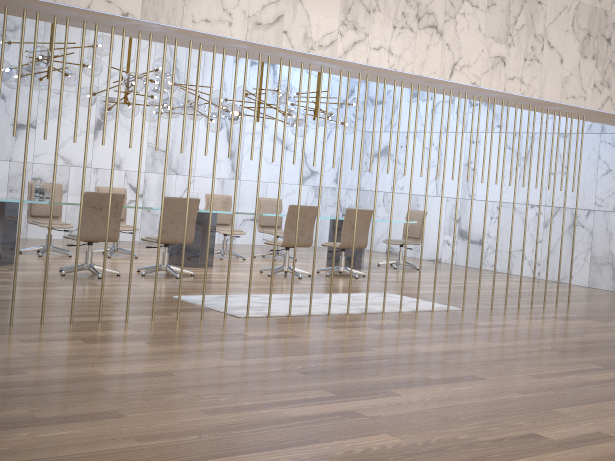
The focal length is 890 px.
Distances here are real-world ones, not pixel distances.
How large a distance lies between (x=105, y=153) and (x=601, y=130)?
8394 mm

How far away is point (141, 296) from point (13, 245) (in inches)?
110

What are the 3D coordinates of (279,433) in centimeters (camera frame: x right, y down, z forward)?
(-14, 104, 465)

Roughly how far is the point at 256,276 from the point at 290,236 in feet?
2.32

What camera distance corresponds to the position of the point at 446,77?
920 centimetres

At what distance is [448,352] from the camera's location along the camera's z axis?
24.1ft

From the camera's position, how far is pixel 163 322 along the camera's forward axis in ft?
25.5

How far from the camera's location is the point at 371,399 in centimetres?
553

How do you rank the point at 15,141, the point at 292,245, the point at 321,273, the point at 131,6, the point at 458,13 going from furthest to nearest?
the point at 15,141 > the point at 321,273 > the point at 292,245 > the point at 458,13 > the point at 131,6

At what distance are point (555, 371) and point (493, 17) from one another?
434cm

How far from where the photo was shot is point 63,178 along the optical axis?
49.7 ft

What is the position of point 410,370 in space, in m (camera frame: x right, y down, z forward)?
(0.75, 1.02, 6.50)

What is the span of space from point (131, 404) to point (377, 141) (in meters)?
14.1

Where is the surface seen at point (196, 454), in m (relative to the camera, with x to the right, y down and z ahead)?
(-0.51, 1.04, 4.21)

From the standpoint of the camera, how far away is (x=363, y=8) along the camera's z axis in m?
8.47

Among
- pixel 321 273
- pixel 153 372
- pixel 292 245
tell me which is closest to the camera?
pixel 153 372

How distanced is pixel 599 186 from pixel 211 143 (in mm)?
7103

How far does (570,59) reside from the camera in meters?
10.4

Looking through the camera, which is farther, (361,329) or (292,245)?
(292,245)

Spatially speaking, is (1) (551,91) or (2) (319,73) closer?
(1) (551,91)

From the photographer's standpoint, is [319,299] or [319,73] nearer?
[319,299]

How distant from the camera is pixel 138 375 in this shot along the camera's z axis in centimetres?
571

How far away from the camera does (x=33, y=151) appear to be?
1482 centimetres
